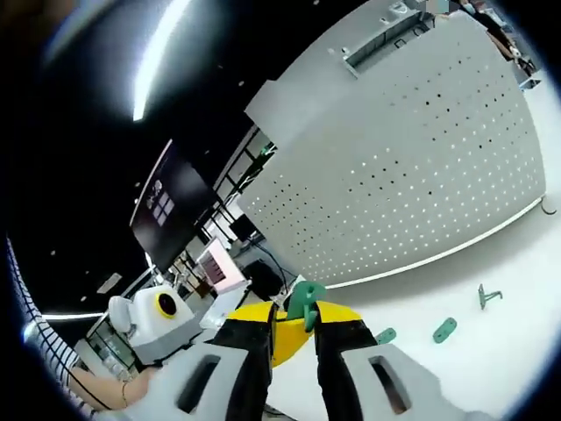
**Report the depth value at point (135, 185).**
200.7 cm

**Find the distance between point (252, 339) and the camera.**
6.3 cm

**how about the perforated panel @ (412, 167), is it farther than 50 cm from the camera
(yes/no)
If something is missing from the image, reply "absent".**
no

